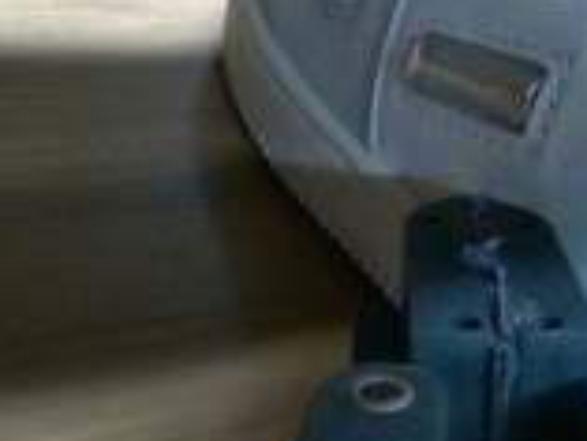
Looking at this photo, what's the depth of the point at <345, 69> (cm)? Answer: 13.3 cm
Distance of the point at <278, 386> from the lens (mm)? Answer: 120 mm
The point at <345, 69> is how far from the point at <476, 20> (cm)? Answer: 2.3 cm
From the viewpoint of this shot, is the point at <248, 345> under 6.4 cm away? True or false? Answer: false
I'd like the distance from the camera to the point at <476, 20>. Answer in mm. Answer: 120 mm
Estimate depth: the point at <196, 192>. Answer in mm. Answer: 142 mm
